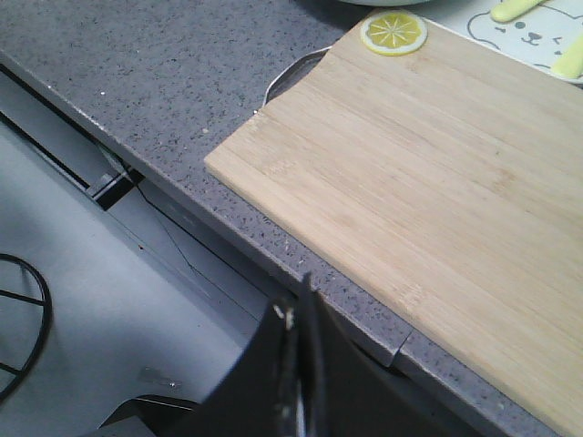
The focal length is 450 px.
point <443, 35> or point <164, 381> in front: point <443, 35>
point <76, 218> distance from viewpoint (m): 1.34
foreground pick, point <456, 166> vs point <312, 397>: point <312, 397>
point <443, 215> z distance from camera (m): 0.31
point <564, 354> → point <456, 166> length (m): 0.14
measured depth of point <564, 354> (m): 0.26
